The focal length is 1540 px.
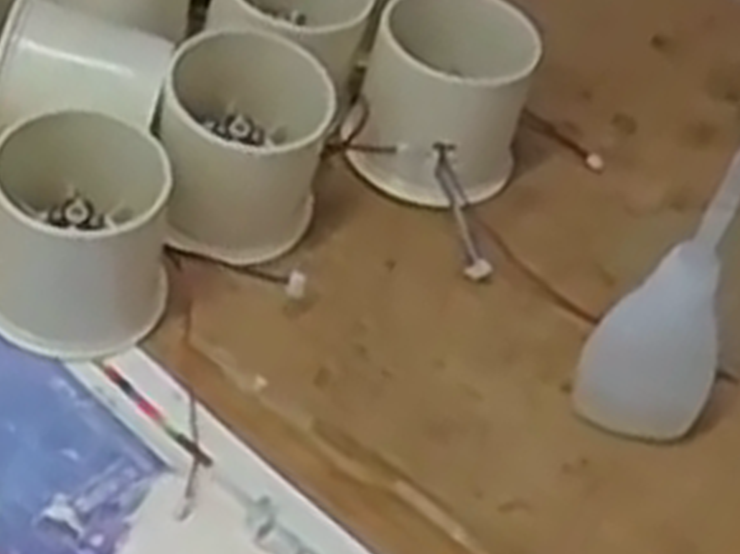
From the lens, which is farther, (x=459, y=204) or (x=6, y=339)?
(x=459, y=204)

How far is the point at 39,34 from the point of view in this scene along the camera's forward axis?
45.0 cm

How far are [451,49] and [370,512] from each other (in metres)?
0.157

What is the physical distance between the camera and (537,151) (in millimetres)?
534

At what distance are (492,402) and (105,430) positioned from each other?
0.367ft

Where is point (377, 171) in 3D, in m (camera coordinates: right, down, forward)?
(0.002, -0.034, 0.504)

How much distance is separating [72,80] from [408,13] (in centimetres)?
11.1

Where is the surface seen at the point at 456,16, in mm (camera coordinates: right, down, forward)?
(27, -83, 496)

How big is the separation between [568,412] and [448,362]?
0.120ft

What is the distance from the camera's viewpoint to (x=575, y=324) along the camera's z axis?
482 mm

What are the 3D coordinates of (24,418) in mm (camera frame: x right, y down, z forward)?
(-95, 39, 421)

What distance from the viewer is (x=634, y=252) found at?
505 millimetres

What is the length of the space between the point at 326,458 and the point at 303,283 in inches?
2.24

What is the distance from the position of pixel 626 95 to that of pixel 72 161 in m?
0.215

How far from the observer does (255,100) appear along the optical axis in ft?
1.582

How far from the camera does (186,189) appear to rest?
464mm

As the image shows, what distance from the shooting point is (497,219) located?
50.1 centimetres

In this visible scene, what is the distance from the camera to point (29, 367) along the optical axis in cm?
43.4

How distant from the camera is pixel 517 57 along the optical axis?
0.488 m
